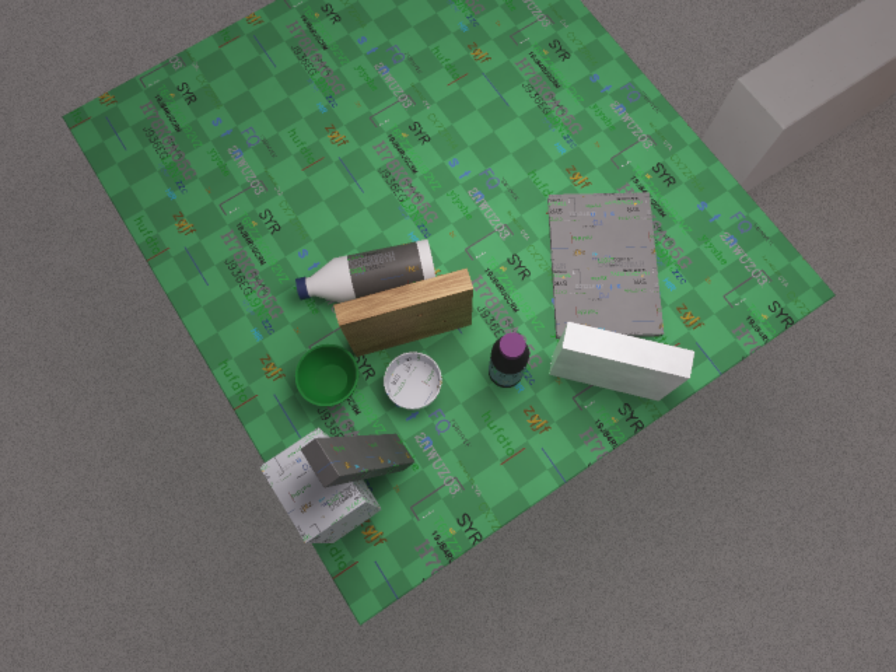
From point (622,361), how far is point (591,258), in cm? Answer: 21.7
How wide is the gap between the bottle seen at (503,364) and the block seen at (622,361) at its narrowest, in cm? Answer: 3.4
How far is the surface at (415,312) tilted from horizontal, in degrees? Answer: 90
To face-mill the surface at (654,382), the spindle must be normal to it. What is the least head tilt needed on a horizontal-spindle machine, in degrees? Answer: 0
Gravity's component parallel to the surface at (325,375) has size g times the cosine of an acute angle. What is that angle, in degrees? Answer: 89
